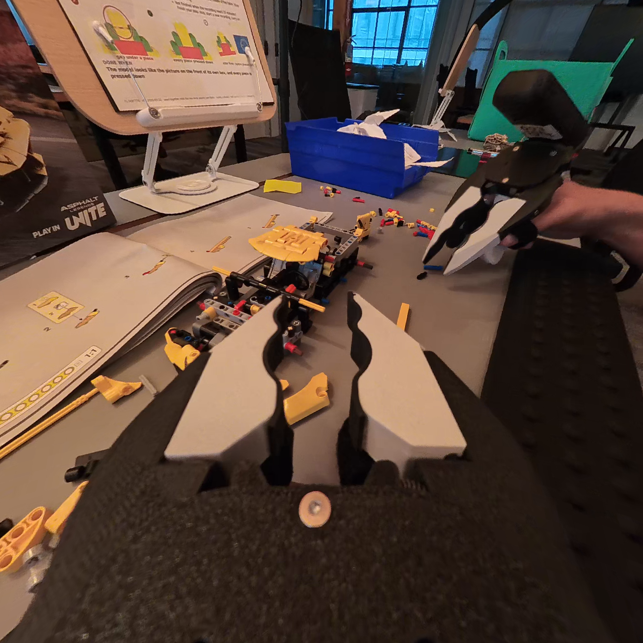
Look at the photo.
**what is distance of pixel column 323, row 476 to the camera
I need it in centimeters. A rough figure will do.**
Roughly 17 cm from the viewpoint.

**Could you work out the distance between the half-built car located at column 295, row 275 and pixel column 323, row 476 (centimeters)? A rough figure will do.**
About 17 cm.

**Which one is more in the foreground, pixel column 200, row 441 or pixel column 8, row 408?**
Pixel column 200, row 441 is the nearer one.

